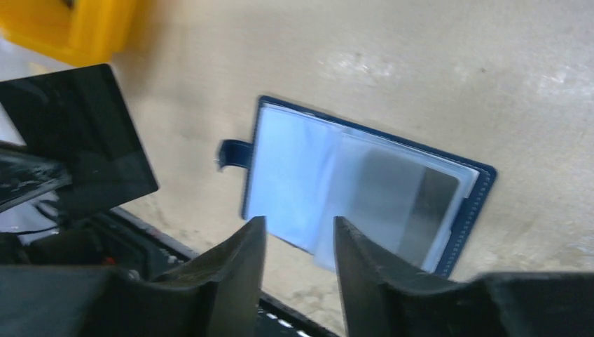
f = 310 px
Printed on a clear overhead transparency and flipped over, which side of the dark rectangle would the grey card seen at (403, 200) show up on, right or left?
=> left
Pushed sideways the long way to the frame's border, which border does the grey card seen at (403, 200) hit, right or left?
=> left
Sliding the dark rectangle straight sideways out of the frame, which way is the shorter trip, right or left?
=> left
